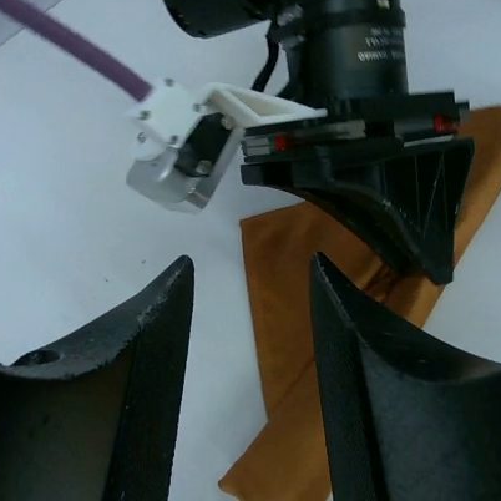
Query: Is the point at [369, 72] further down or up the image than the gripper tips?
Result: up
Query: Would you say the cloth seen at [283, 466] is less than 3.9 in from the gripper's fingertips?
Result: no
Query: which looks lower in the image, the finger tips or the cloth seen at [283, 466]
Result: the cloth seen at [283, 466]
